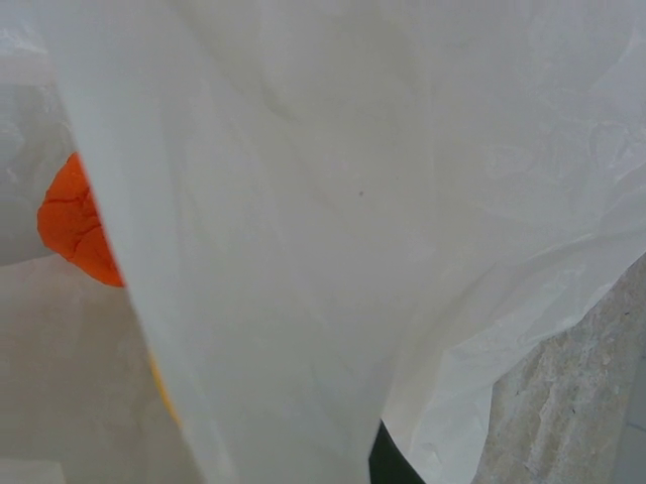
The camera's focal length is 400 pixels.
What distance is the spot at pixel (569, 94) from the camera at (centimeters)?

28.3

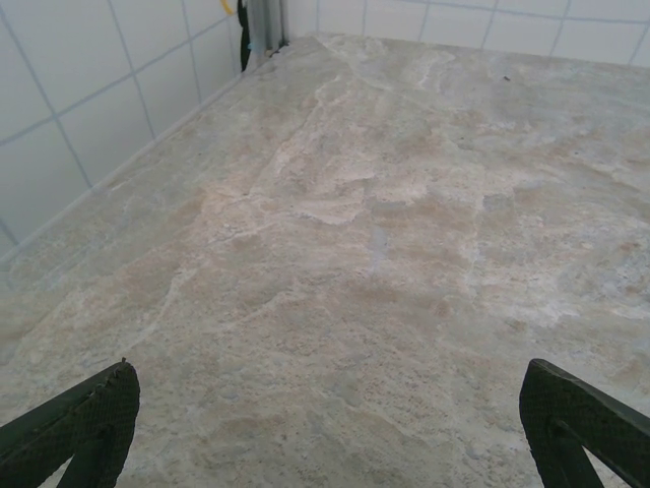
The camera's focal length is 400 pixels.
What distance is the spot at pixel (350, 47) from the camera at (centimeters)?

44.8

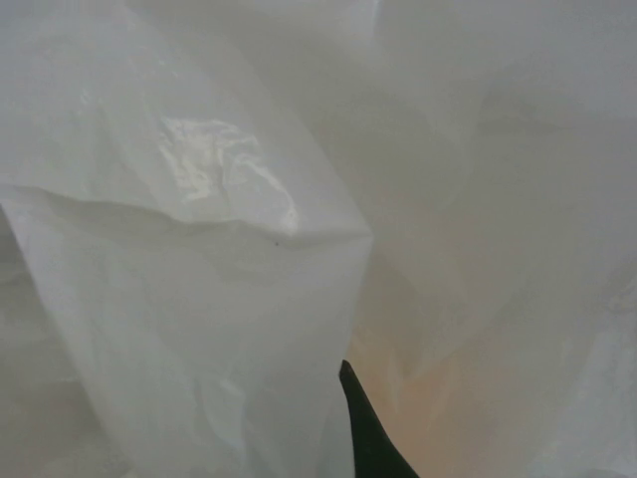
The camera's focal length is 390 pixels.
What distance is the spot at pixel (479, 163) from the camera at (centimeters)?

21.1

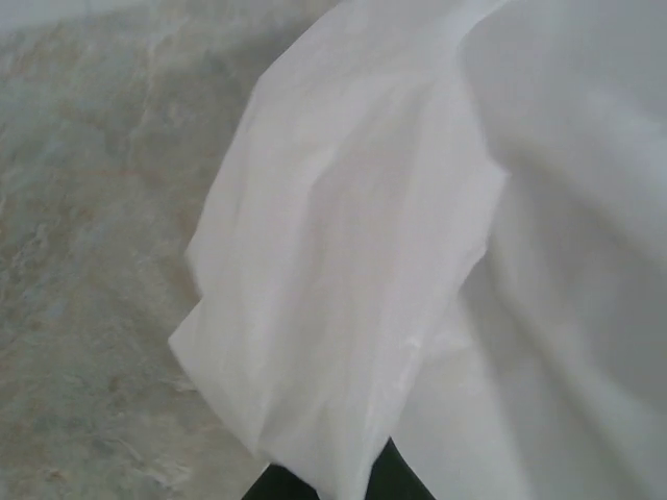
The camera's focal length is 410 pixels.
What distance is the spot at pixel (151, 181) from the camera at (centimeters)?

26.3

